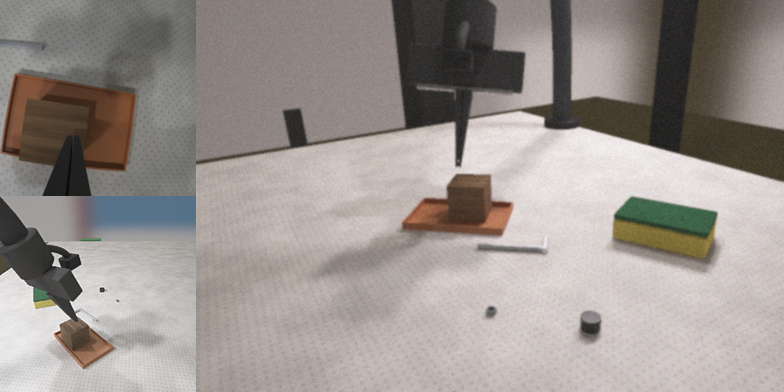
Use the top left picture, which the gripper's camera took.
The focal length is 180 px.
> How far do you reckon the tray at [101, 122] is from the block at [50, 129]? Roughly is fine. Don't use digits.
Eight centimetres
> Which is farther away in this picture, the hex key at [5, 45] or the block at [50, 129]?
The hex key
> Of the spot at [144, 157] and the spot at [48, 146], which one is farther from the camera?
The spot at [144, 157]
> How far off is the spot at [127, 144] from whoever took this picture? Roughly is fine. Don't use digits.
Twenty centimetres
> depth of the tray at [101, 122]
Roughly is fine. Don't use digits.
Twenty centimetres
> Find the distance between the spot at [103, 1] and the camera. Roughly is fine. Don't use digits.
Twenty-three centimetres
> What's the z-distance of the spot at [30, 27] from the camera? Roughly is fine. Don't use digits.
Twenty-one centimetres
